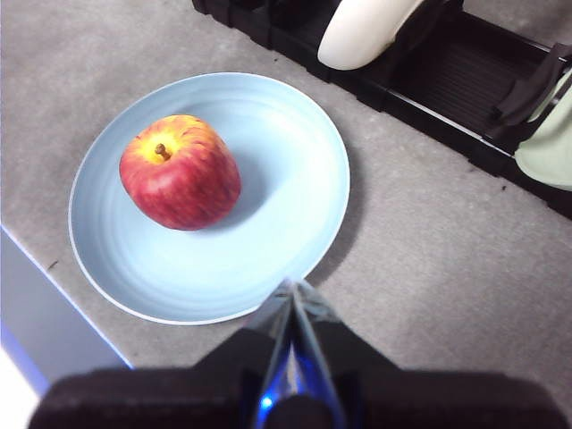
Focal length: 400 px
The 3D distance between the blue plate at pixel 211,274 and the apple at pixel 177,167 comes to 0.08 m.
